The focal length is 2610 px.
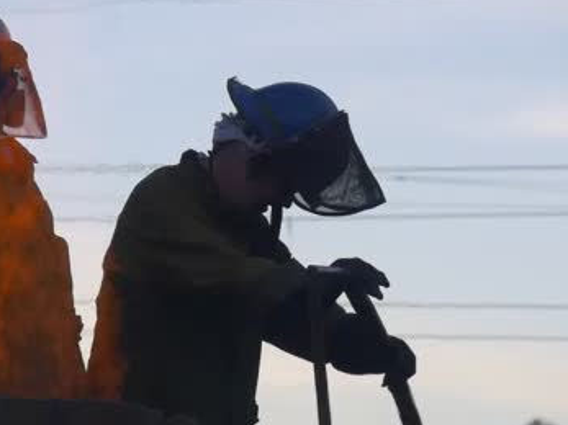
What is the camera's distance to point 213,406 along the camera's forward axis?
6.93 metres

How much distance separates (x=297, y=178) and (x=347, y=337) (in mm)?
462

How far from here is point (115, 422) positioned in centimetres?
629

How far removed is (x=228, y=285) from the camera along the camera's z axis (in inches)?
260

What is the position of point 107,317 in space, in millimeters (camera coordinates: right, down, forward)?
(-479, 286, 7051)

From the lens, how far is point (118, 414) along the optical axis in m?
6.30

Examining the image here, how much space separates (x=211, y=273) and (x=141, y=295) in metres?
0.39

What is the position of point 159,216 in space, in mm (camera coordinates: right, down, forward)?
(-326, 11, 6830)

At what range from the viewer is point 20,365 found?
694cm

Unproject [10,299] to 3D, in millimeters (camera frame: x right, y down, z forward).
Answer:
(-744, 238, 7072)

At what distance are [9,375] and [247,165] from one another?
0.85 m

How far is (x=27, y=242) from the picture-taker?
23.5ft

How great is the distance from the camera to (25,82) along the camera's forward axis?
7.33m

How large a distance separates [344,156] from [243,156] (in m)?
0.31

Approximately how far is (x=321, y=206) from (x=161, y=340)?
1.88ft

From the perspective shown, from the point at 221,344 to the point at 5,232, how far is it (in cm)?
68

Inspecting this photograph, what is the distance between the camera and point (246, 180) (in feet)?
22.8

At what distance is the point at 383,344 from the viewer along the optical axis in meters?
6.72
